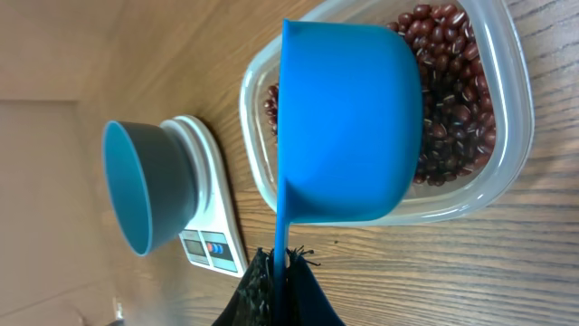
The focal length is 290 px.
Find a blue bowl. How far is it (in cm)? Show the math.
Location: (147, 167)
Edges: (129, 122), (170, 239)
Apparent span = sqrt((170 - 129)**2 + (239 - 122)**2) = 124 px
True span ~ 14.0 cm
Depth = focal length * true span / apparent span = 290 * 14.0 / 124 = 32.7 cm
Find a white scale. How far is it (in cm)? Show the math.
Location: (210, 235)
Edges: (182, 116), (219, 272)
Apparent span = sqrt((219 - 182)**2 + (272 - 116)**2) = 160 px
True span ~ 21.7 cm
Depth = focal length * true span / apparent span = 290 * 21.7 / 160 = 39.3 cm
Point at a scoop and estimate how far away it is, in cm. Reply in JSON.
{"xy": [350, 104], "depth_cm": 8.9}
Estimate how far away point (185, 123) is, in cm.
37.7
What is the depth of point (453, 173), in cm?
14.5
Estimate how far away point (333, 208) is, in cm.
9.5
